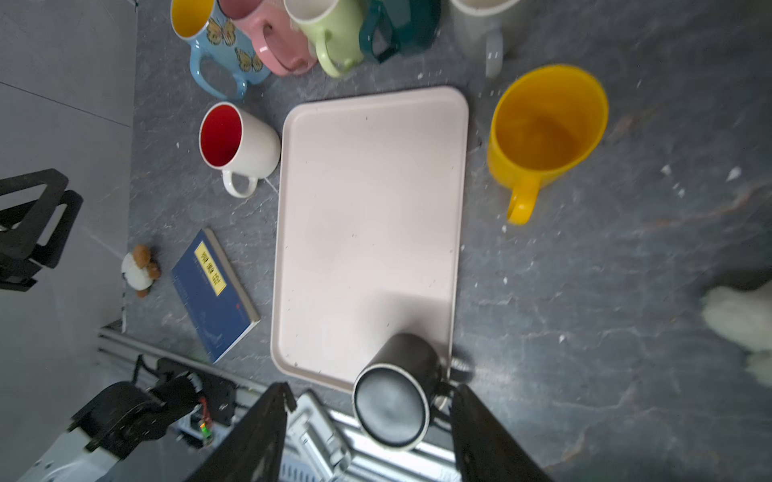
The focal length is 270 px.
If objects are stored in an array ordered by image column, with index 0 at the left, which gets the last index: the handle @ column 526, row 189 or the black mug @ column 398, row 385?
the handle
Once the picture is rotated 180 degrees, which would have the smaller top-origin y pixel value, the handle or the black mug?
the black mug
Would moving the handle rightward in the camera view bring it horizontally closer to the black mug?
no
